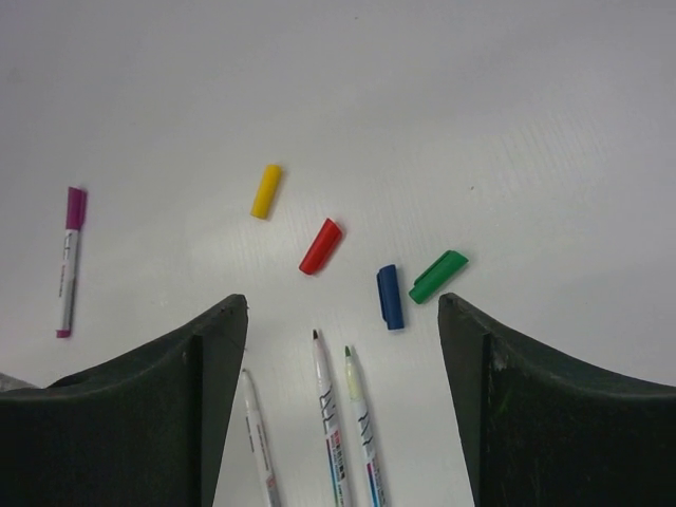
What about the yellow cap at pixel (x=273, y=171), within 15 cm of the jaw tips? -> no
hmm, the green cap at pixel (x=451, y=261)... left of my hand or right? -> right
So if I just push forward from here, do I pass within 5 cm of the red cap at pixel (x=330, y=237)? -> no
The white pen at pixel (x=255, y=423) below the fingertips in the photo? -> yes
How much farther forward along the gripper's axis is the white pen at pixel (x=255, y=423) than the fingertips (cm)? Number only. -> 1.2
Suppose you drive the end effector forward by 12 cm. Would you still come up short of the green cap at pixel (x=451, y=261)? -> no
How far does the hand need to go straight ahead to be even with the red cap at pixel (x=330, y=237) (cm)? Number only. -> 11.2
